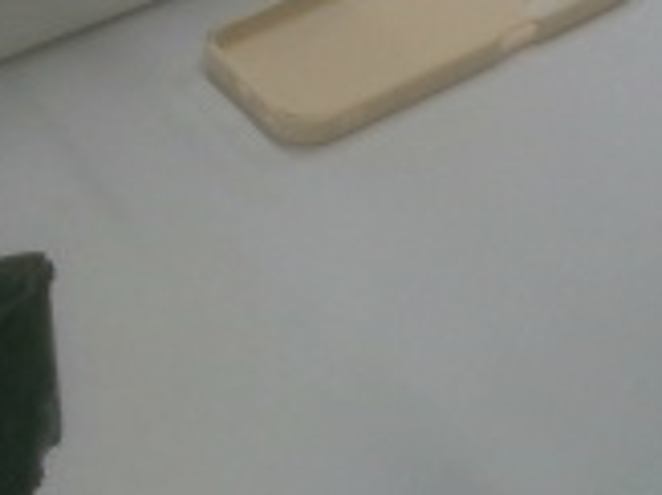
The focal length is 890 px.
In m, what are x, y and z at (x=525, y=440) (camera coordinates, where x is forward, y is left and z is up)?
(0.222, -0.049, -0.048)

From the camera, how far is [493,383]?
0.768 feet

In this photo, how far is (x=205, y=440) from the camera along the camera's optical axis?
0.230 meters

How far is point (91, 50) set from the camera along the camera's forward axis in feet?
1.200

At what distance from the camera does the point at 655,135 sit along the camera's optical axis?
0.296 m

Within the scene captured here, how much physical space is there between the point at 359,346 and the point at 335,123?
0.305 feet

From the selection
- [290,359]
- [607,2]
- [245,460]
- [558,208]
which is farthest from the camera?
[607,2]

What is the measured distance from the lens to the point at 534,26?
1.106 ft

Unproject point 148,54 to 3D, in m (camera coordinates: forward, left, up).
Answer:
(0.360, 0.075, 0.079)

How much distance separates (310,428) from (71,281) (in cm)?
9.6

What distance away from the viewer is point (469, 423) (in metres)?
0.226

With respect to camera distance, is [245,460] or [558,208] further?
[558,208]

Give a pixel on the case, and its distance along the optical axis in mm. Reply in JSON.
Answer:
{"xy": [428, 14], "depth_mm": 359}

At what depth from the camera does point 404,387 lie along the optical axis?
236 millimetres

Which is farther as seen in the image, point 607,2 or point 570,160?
point 607,2

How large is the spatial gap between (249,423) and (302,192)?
90 mm

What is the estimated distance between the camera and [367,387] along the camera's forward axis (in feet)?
0.778

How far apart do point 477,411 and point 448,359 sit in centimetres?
1.8
